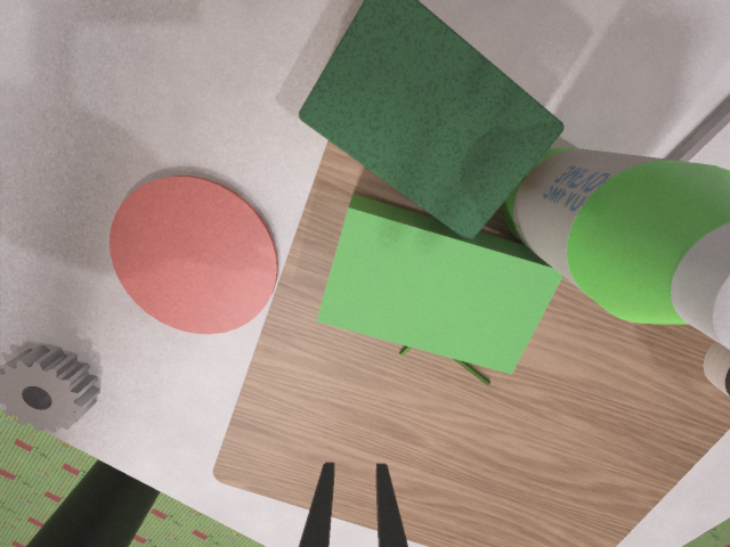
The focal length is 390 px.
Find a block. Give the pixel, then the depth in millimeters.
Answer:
(435, 286), 173 millimeters

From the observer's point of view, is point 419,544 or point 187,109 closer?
point 187,109

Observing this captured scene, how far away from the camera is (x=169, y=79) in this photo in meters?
0.18

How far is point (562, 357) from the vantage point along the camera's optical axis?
0.22 m

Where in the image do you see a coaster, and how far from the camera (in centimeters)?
(194, 254), 20.3 centimeters

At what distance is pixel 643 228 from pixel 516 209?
7.4cm

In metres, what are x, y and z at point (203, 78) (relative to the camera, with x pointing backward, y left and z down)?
(-0.177, 0.074, -0.089)

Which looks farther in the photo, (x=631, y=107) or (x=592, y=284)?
(x=631, y=107)

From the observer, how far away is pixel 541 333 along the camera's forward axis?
21.9 cm

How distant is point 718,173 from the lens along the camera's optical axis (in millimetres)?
105

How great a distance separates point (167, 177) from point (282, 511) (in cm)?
23.6

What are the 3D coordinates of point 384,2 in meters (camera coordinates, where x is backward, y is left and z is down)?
(-0.137, -0.007, -0.096)

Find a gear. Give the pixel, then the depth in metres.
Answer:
(55, 380), 0.219 metres

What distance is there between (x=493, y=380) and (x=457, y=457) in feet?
0.21

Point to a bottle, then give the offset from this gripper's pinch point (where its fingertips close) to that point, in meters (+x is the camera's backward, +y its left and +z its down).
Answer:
(632, 234), offset (0.003, -0.076, -0.066)

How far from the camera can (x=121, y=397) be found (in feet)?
0.80

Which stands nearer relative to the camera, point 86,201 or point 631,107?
point 631,107

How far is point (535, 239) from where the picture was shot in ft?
0.52

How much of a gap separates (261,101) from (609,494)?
0.32 metres

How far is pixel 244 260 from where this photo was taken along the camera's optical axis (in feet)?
0.67

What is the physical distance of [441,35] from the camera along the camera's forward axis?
0.459 feet

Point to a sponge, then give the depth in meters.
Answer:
(429, 114), 0.150 meters
